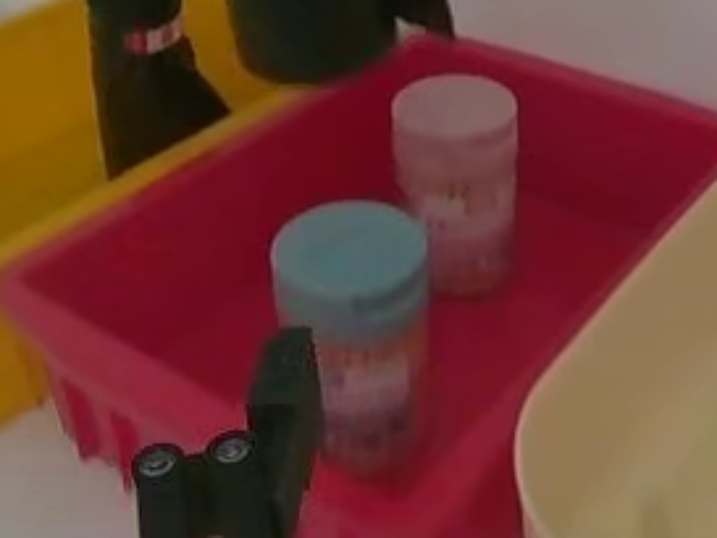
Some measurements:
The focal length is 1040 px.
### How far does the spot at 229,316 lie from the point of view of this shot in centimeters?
around 43.1 centimetres

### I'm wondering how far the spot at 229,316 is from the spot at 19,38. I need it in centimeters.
around 19.3 centimetres

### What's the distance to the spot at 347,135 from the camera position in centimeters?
around 45.9 centimetres

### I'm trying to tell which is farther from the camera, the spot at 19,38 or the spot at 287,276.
the spot at 19,38

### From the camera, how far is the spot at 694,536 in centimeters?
around 34.0 centimetres

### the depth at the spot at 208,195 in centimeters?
around 40.5 centimetres

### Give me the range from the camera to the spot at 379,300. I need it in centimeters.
around 31.6 centimetres

